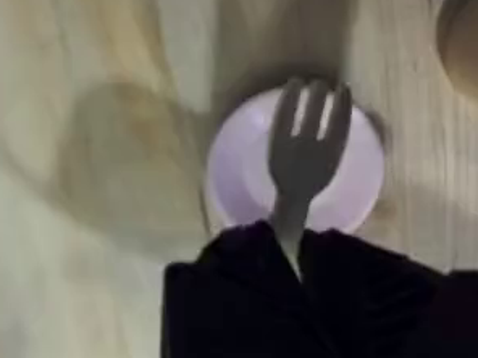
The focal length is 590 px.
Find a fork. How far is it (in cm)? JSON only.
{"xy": [304, 144], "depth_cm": 19.3}
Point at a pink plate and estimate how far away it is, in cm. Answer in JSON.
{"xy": [349, 179], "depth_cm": 27.3}
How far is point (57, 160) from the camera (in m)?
0.298
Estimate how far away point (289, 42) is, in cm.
26.5
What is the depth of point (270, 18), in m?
0.263
